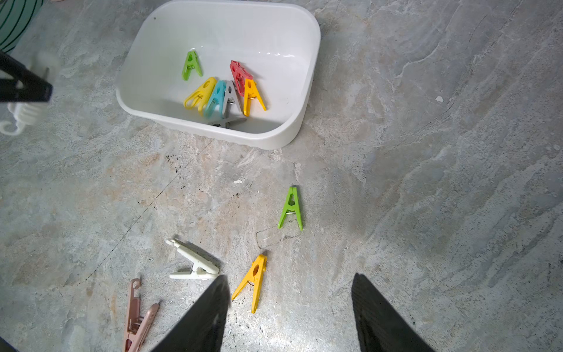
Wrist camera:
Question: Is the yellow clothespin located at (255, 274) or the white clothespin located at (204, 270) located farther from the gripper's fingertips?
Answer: The white clothespin

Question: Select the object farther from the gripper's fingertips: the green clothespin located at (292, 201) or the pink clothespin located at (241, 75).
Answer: The pink clothespin

